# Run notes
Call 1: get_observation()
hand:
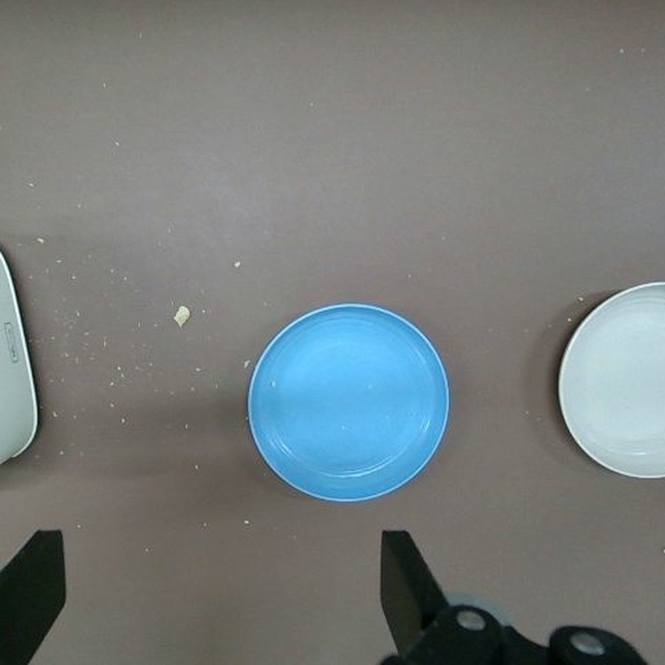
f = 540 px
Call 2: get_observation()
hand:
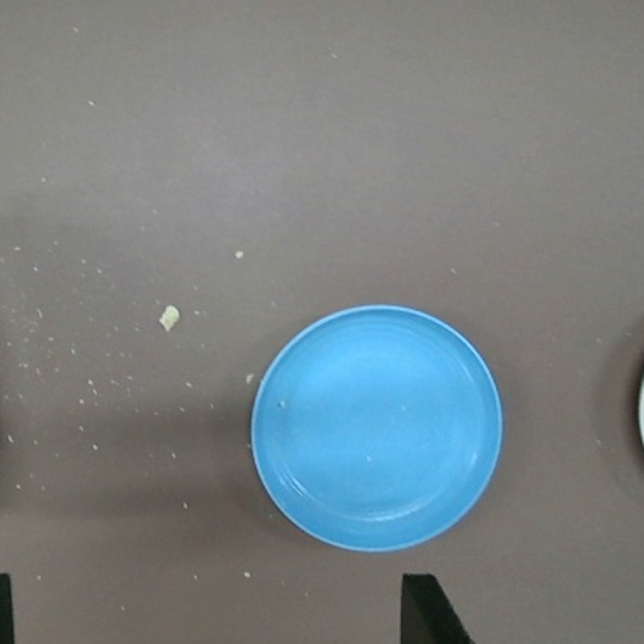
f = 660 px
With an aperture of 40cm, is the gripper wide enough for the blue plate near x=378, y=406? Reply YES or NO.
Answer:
YES
